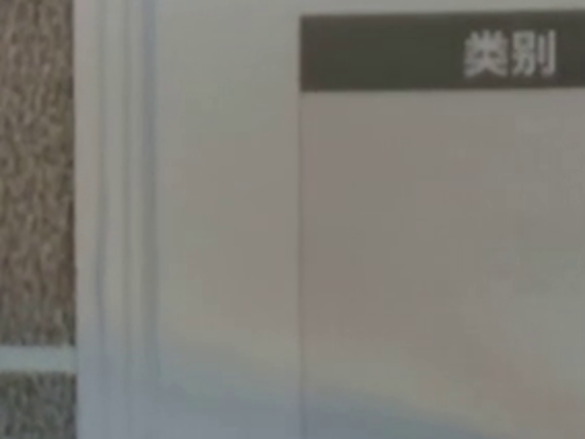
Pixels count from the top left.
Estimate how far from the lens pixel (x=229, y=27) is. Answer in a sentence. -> The camera is separated from pixel (x=229, y=27) by 13.3 cm.
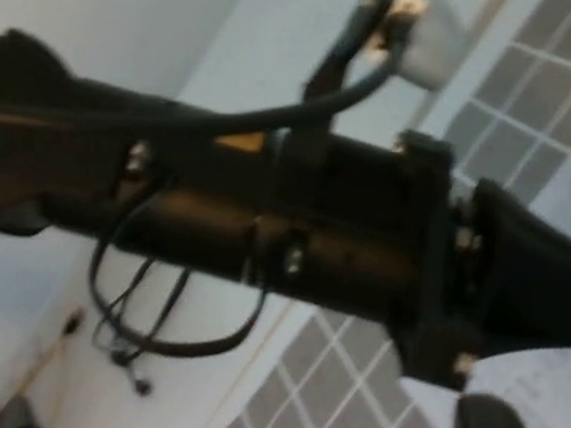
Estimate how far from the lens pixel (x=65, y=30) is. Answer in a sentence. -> The camera is separated from pixel (x=65, y=30) by 119.4 cm.
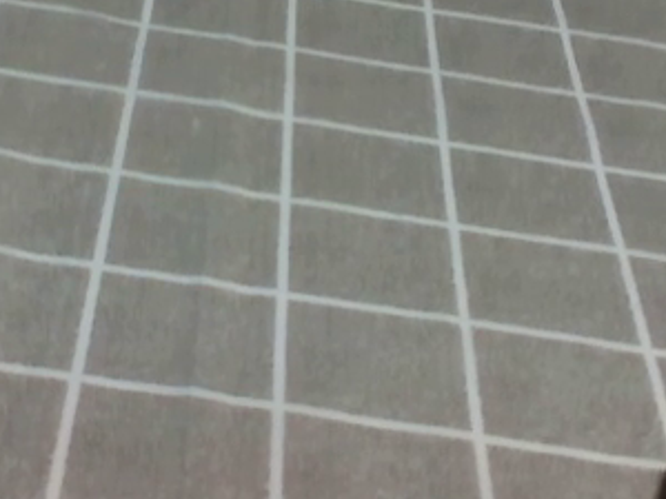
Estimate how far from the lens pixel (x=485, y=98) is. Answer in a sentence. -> The camera is separated from pixel (x=485, y=98) by 45.3 cm.
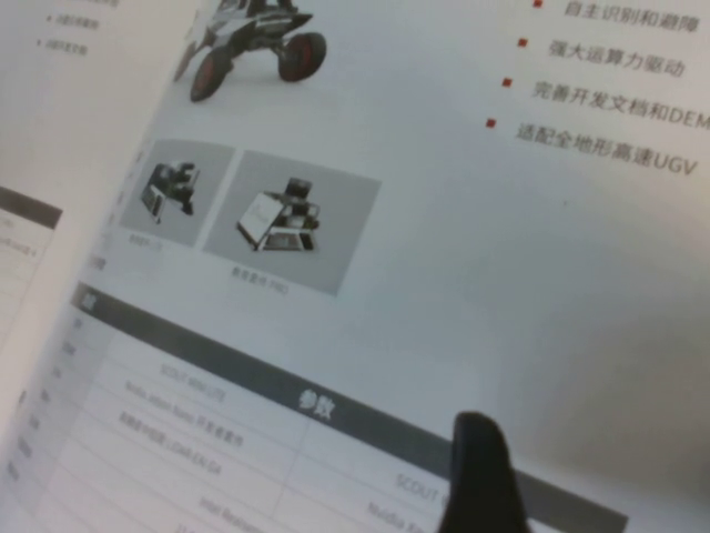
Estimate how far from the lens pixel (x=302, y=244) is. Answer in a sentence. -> The camera is separated from pixel (x=302, y=244) by 16.7 cm.
